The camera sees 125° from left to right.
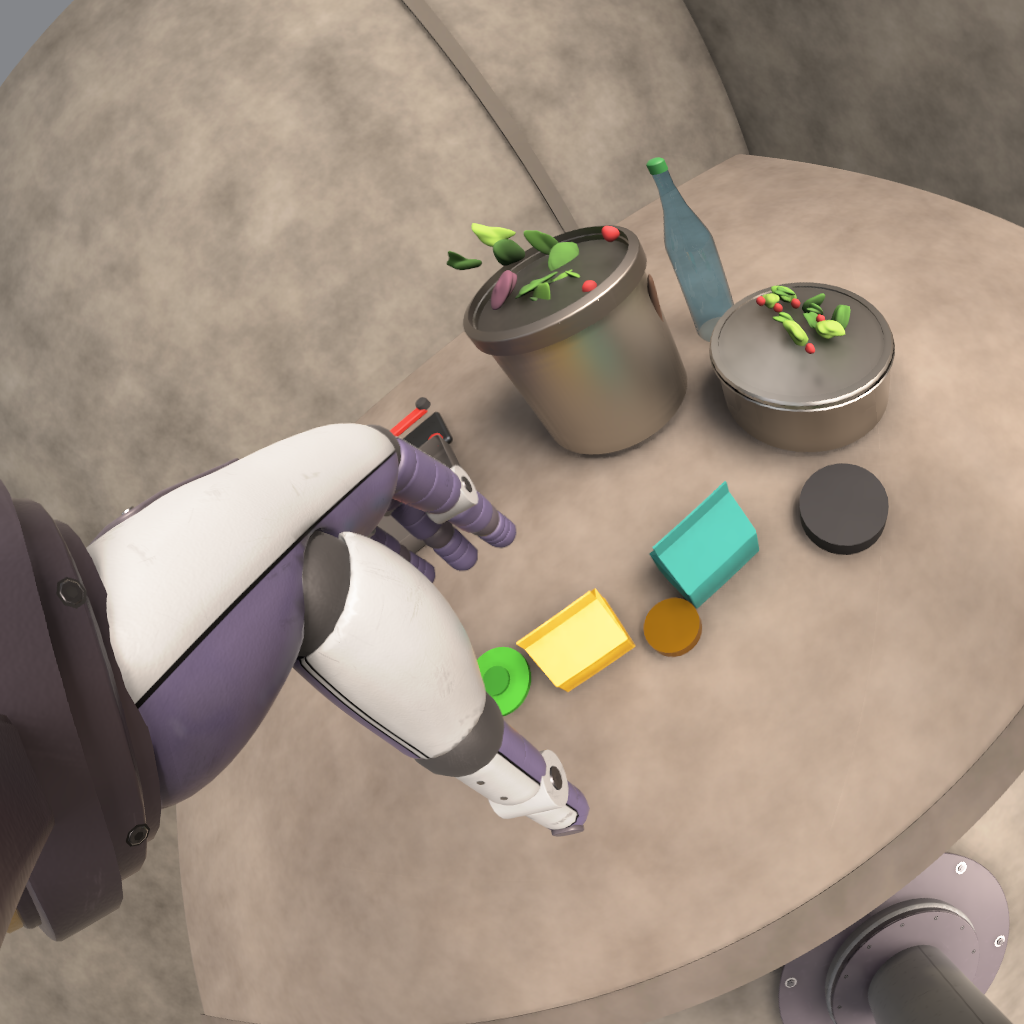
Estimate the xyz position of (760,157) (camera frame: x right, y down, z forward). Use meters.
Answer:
(0.601, -0.857, 0.796)

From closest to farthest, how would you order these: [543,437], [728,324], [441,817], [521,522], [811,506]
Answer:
[811,506], [441,817], [728,324], [521,522], [543,437]

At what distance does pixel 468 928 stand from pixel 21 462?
194.2 centimetres

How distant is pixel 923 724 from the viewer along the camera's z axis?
0.235 metres

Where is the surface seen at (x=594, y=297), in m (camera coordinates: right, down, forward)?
(0.074, -0.192, 0.386)

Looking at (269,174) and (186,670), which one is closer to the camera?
(186,670)

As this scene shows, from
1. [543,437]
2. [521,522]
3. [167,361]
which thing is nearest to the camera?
[521,522]

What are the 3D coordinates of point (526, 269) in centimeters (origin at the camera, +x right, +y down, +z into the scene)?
(1.8, -30.2, 53.3)

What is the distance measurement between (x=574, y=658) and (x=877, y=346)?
42.1 centimetres

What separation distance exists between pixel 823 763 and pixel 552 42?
1.722 metres

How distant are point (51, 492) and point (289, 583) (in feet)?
6.494

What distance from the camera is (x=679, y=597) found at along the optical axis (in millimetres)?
415

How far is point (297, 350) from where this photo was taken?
1287 millimetres

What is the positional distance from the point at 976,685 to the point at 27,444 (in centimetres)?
223.1

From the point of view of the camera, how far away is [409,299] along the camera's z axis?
1.323 metres

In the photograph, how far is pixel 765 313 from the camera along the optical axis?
0.432 meters

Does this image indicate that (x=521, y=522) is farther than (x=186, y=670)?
Yes

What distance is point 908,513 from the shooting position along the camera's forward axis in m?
0.323

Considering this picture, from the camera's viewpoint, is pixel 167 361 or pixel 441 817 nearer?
pixel 441 817

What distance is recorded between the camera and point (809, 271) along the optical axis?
21.08 inches

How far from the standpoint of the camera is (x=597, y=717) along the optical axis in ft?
1.290

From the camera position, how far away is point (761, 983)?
54.4 centimetres

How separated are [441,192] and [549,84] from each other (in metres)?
0.497
